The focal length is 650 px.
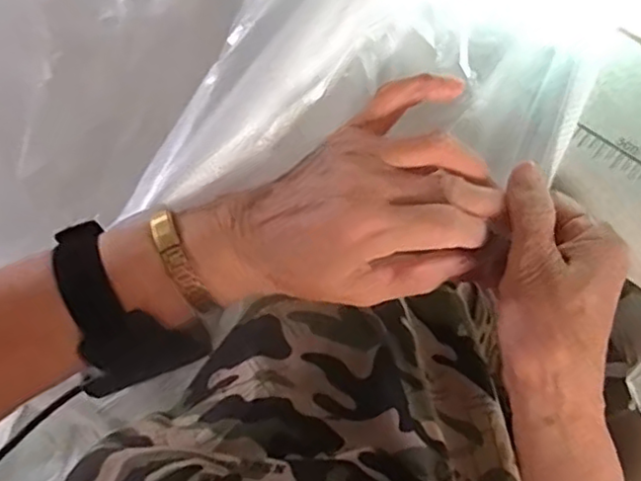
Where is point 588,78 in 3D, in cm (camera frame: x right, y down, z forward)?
(14.3, -8.7, 33.6)

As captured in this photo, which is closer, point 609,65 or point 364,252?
point 364,252

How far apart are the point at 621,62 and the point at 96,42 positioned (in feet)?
0.997

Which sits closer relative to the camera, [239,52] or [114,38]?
[239,52]

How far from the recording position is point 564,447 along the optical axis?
262 millimetres

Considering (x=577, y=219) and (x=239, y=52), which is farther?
(x=239, y=52)

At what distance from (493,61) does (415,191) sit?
0.104 metres

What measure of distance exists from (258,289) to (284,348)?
0.166 meters

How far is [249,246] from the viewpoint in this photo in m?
0.321

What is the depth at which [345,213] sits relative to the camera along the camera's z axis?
0.284 metres

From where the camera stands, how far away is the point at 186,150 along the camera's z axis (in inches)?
13.37

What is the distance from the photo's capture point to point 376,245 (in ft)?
0.937

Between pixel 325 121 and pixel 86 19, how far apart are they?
0.561ft

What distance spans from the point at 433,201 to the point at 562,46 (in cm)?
13.3

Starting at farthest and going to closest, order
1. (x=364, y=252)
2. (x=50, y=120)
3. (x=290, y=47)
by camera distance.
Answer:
(x=50, y=120) → (x=290, y=47) → (x=364, y=252)

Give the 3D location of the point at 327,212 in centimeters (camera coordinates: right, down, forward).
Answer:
(0.4, -1.2, 29.1)

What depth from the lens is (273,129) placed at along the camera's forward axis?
1.086 feet

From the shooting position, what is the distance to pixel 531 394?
269mm

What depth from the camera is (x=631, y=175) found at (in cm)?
31.2

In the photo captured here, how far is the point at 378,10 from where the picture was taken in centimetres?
32.1

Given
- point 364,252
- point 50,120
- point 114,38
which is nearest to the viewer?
point 364,252

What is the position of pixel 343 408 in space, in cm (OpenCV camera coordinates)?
(1.7, 12.0, 46.3)

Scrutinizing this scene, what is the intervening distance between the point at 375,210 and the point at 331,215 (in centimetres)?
2.1
